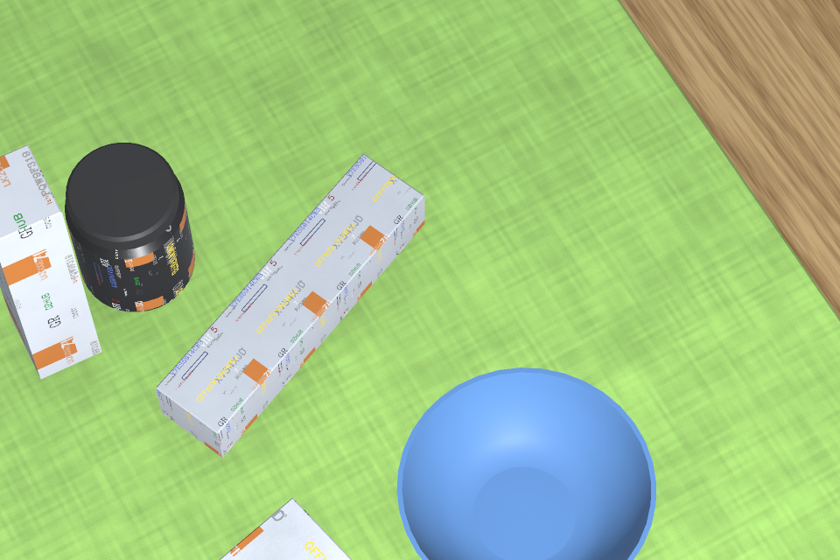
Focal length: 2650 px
(1) Is it more than 3 m from the camera to the bowl at column 526, row 472? Return a boolean.
Solution: false
(2) how far away is the jar at column 129, row 227 from the camera in this shot
Use a full sentence.
Solution: The distance from the camera to the jar at column 129, row 227 is 1.53 m.
(3) does the spot at pixel column 184, row 360 exceed 0.74 m in distance from the camera
Return a boolean.
Solution: true
(4) What is the Euclidean distance between the jar at column 129, row 227 and the box at column 291, row 305? Use a full sentence.
Solution: The real-world distance between the jar at column 129, row 227 and the box at column 291, row 305 is approximately 0.11 m.
(5) Could you tell me how far apart the spot at pixel column 166, row 269 and the bowl at column 526, row 472 really are? Use a full sentence.
Solution: In the real scene, the spot at pixel column 166, row 269 and the bowl at column 526, row 472 are separated by 0.25 m, point to point.
(6) Can you tell how far the box at column 291, row 305 is from the camera? Use a full sentence.
Solution: The box at column 291, row 305 is at a depth of 1.57 m.
(7) Give me the depth of the spot at pixel column 346, row 274. Use a full sentence.
Solution: The camera sees the spot at pixel column 346, row 274 at a depth of 1.58 m.
(8) Estimate the camera's range to the spot at pixel column 120, row 109. Use a full sentence.
Solution: The spot at pixel column 120, row 109 sits 1.68 m from the camera.
